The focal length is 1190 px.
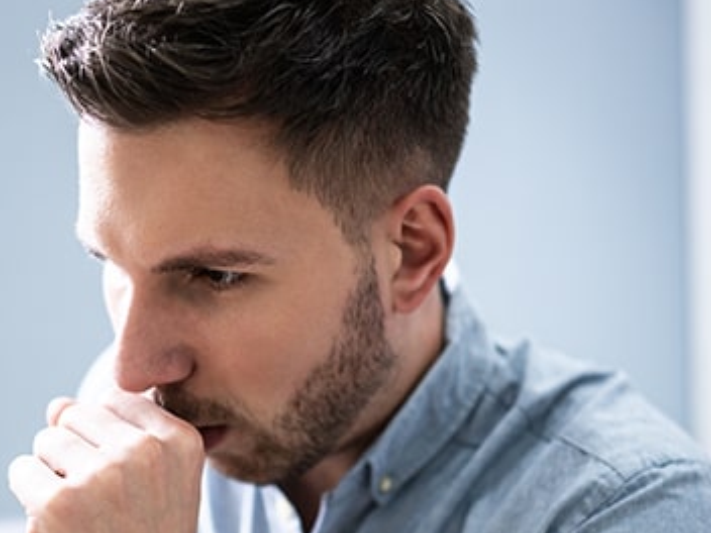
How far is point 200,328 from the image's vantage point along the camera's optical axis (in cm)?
87

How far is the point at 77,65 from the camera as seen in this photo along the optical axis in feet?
2.84

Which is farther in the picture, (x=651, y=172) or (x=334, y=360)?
(x=651, y=172)

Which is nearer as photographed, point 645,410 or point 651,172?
point 645,410

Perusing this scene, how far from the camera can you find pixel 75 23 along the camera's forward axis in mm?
902

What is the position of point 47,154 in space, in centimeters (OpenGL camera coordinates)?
(-79, 29, -303)

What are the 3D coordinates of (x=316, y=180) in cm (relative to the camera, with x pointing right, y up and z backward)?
(-3, 6, -88)

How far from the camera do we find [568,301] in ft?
11.1

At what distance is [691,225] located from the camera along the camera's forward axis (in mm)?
3435

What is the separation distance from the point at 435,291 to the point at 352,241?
0.17m

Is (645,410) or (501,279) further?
(501,279)

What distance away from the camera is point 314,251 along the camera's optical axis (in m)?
0.88

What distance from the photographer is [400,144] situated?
947 millimetres

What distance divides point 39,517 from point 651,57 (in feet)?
9.79

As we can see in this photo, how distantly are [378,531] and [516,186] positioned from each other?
2.44 meters

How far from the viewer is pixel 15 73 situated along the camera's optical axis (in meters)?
3.03

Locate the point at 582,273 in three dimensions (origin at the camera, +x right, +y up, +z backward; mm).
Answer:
(630, -24, -3384)

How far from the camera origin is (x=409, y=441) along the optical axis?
99 cm

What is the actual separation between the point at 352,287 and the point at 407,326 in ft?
0.33

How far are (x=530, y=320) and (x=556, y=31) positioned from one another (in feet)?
2.64

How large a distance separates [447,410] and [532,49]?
8.29ft
